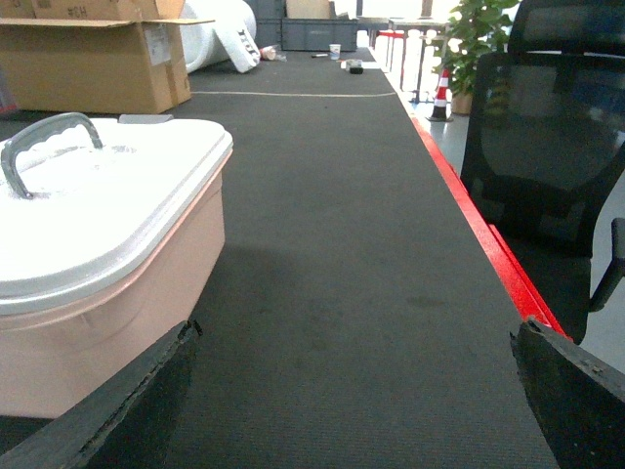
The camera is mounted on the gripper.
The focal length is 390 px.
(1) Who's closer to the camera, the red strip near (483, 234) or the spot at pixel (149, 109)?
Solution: The red strip near (483, 234)
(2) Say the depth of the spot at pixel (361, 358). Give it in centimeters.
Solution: 37.3 centimeters
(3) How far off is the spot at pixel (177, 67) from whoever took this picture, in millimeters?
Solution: 1263 millimeters
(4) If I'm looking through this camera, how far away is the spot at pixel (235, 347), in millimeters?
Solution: 384 millimeters
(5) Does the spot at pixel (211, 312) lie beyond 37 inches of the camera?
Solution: No
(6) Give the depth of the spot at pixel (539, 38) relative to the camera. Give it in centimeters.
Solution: 109.1 centimeters
